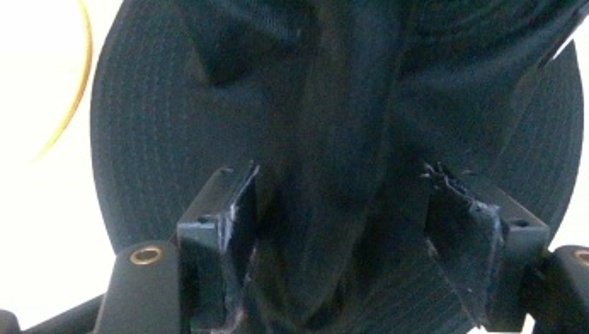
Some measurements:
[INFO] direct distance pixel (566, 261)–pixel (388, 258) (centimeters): 9.8
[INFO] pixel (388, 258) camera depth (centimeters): 15.9
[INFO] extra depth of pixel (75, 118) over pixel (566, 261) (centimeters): 12.4
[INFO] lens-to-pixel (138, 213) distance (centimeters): 17.0
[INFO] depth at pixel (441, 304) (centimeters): 16.3
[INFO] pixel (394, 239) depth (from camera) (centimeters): 16.0
